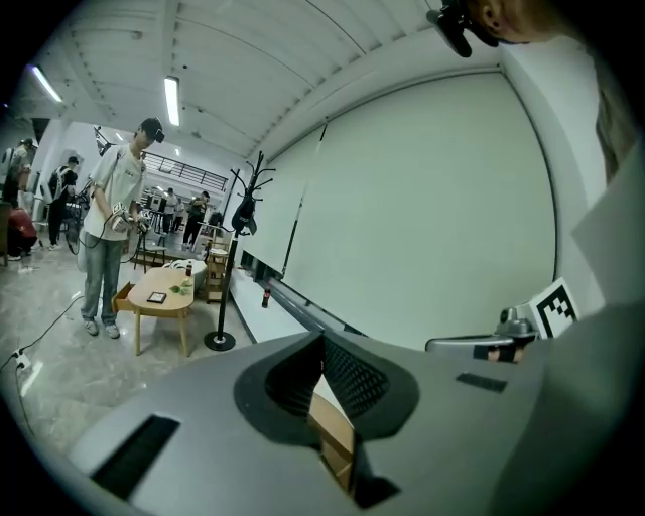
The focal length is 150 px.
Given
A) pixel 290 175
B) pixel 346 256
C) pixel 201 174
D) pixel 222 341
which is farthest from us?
pixel 201 174

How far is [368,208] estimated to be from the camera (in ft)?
2.943

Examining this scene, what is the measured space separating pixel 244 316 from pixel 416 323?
5.530 ft

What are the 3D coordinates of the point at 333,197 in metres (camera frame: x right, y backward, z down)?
(0.074, -1.141, -0.478)

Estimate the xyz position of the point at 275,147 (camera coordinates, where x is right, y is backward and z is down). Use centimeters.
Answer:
(-82.3, -221.1, -189.6)

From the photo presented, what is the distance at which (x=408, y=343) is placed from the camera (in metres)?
0.605

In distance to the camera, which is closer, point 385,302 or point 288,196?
point 385,302

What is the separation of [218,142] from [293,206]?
2.941 metres

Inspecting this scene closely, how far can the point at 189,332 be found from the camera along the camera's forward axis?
1.106 metres

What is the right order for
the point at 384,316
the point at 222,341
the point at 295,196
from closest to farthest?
1. the point at 384,316
2. the point at 222,341
3. the point at 295,196

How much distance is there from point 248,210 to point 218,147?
10.617 ft

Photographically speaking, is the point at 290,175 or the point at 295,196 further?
the point at 290,175

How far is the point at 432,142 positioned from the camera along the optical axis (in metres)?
0.628

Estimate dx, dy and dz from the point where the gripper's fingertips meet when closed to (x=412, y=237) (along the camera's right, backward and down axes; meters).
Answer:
(0.430, -0.574, -0.155)

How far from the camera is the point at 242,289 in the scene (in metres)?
1.746

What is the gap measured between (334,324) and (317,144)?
185.9cm

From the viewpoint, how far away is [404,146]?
75.5 centimetres

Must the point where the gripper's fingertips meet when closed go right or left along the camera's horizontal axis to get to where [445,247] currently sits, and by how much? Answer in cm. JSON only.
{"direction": "right", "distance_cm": 53.3}

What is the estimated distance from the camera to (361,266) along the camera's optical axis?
2.850 ft

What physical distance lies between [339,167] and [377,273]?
3.023 feet

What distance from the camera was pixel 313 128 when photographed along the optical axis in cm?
157.9

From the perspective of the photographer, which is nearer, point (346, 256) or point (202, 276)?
point (346, 256)

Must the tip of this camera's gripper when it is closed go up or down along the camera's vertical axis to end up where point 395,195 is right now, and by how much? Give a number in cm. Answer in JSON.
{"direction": "up", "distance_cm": 41.0}

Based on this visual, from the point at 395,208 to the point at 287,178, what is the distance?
61.19 inches

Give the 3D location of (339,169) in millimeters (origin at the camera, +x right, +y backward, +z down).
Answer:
(127, -1145, -726)

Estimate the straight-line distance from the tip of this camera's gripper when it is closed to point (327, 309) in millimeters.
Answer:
928

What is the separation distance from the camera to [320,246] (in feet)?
3.761
